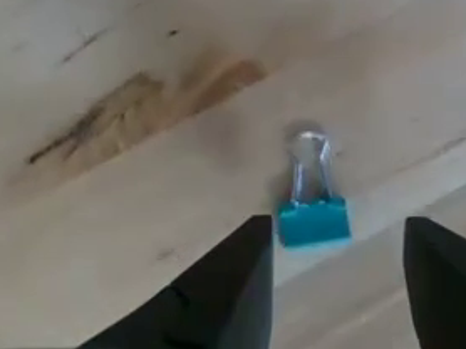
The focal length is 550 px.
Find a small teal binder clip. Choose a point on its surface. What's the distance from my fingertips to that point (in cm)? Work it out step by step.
Where the fingertips would meet: pixel (348, 237), depth ≈ 10.9 cm
Small teal binder clip: pixel (312, 217), depth ≈ 12.0 cm
Forward = object depth − fingertip depth = 12.0 − 10.9 = 1.1 cm
Right of the fingertips ≈ -0.7 cm
Down from the fingertips ≈ -0.3 cm
Straight-line distance = √(forward² + right² + down²) = √(1.1² + (-0.7)² + (-0.3)²) = 1.3 cm
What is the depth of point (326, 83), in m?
0.116
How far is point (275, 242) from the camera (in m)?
0.124
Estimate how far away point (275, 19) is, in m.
0.111
